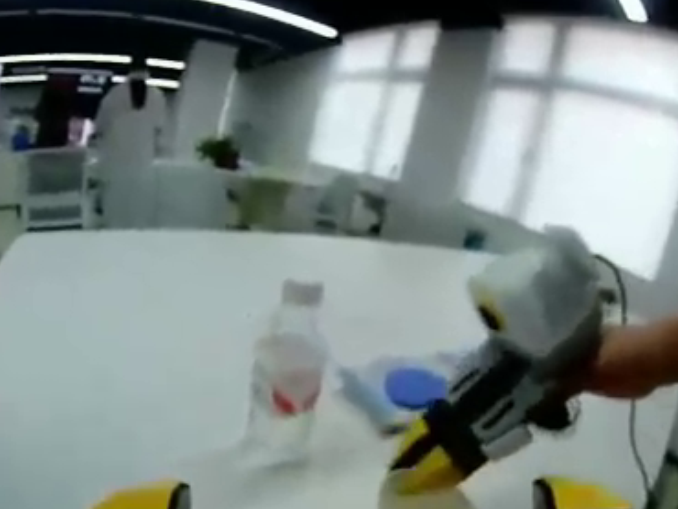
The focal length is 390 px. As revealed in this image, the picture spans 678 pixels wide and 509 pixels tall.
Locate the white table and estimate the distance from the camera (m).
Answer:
(96, 346), 0.428 m

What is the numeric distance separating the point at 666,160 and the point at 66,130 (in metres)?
3.854

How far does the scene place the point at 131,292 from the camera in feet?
1.991

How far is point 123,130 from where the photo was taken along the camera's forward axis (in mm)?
2228

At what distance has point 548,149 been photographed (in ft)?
8.093

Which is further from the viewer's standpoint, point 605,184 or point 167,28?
point 167,28

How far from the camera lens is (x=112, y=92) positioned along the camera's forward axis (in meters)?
2.176

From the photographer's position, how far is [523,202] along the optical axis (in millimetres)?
2629

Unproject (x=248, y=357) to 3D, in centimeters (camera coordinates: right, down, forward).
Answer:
(-12.1, 13.5, 49.4)

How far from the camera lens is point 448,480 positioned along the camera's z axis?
21.4 centimetres

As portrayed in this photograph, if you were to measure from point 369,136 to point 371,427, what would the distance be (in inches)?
151.04

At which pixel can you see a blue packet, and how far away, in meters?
[404, 390], 0.473 meters

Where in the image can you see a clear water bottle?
[288, 370]

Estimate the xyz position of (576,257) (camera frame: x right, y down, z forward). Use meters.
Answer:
(0.136, -0.003, 0.196)

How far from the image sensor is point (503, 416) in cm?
21.4

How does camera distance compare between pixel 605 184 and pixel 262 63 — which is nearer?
pixel 605 184

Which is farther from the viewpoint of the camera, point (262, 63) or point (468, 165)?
point (262, 63)

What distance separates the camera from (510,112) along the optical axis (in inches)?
106.67

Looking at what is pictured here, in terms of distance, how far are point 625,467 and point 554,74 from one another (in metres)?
2.896

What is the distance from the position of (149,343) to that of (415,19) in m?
4.114
